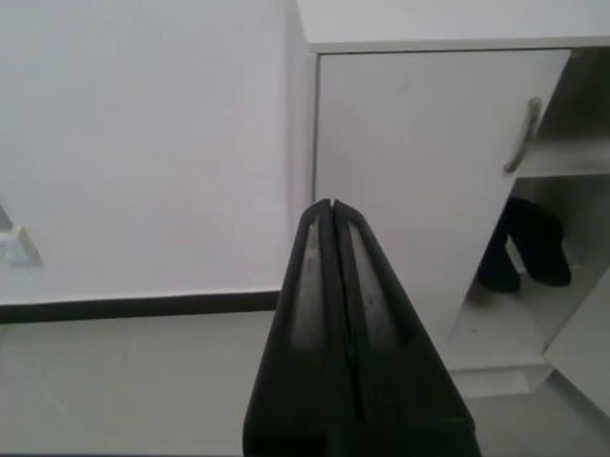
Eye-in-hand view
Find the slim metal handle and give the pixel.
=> x=528, y=132
